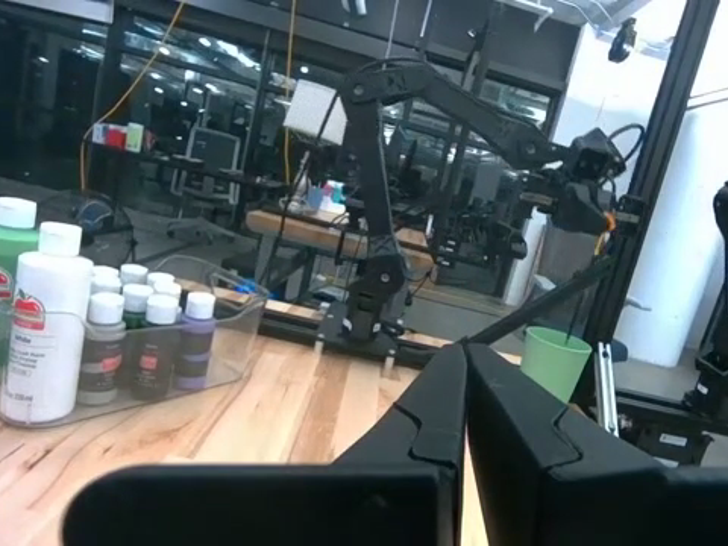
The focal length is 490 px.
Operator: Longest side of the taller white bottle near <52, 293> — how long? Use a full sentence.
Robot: The physical length of the taller white bottle near <52, 293> comes to roughly 16.5 centimeters.
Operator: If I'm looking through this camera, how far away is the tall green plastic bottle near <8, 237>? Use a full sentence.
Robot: The tall green plastic bottle near <8, 237> sits 41.5 centimeters from the camera.
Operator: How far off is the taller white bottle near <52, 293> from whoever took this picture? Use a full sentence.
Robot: The z-distance from the camera to the taller white bottle near <52, 293> is 37.7 centimeters.
